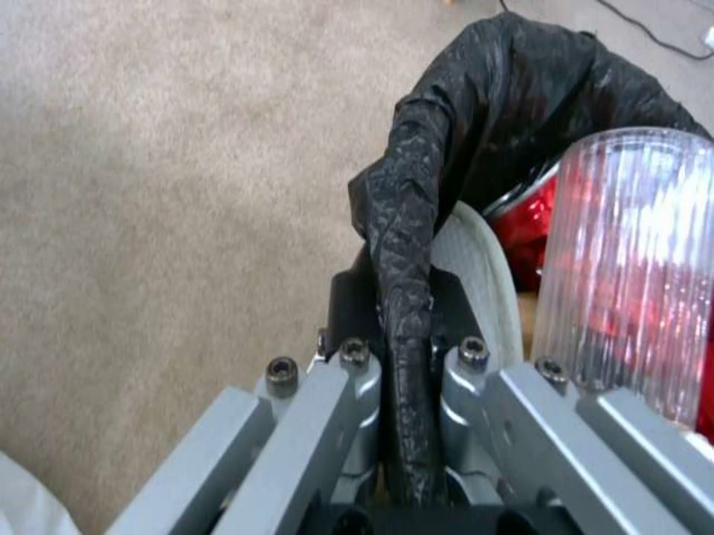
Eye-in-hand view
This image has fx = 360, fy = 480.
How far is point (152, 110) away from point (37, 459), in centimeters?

42 cm.

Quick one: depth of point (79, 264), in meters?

0.48 m.

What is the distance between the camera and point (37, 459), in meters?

0.38 m.

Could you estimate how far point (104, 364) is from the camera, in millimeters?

435 mm.

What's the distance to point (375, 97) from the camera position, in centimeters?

75 cm.

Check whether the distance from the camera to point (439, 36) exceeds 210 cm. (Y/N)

N.

